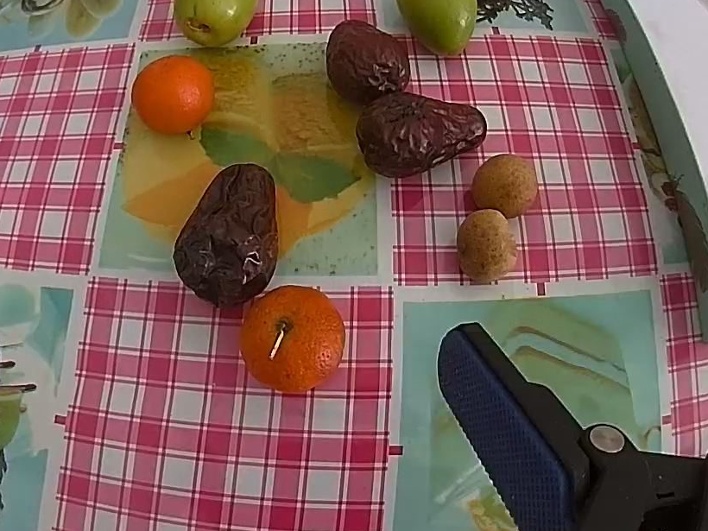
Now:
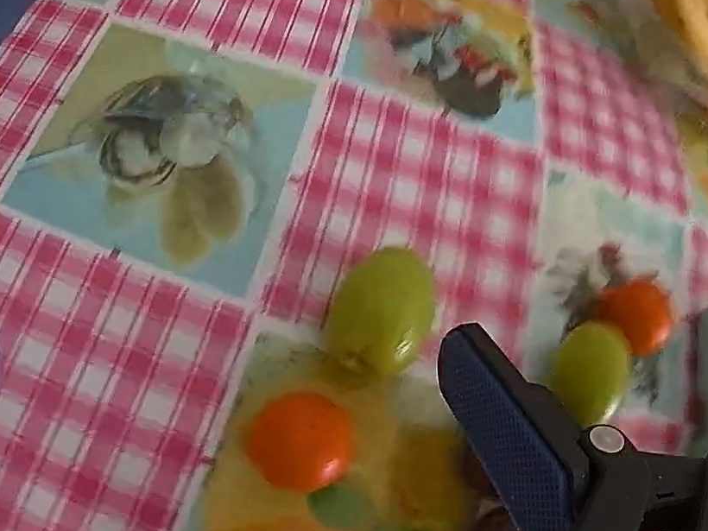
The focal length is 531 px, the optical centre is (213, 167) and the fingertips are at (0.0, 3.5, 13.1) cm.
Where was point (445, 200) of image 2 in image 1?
out of view
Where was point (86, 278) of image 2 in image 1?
[21, 69]
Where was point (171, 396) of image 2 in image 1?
[86, 113]
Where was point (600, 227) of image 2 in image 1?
out of view
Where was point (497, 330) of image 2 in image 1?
out of view
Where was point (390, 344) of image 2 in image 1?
out of view
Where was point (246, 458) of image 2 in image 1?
[148, 134]
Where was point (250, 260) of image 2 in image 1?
[129, 16]
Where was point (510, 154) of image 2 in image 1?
out of view
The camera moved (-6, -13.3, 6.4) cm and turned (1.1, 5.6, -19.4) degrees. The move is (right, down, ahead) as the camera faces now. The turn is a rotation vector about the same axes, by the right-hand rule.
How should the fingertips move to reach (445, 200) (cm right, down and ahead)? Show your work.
Match in image 1: out of view, so can't triangulate
Estimated depth ≈ 23.4 cm
Right of the camera ≈ 11.0 cm
Down from the camera ≈ 1.6 cm
Offset = (right, down, depth) − fingertips = (11.0, 1.6, 23.4) − (0.0, 3.5, 13.1) = (11.0, -1.9, 10.3) cm
Would closing now pinch that exact spot? no
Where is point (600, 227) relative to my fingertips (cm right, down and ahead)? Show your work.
Match in image 1: out of view, so can't triangulate
Estimated depth ≈ 22.8 cm
Right of the camera ≈ 20.7 cm
Down from the camera ≈ 3.2 cm
Offset = (right, down, depth) − fingertips = (20.7, 3.2, 22.8) − (0.0, 3.5, 13.1) = (20.7, -0.3, 9.7) cm
Would closing now pinch that exact spot? no
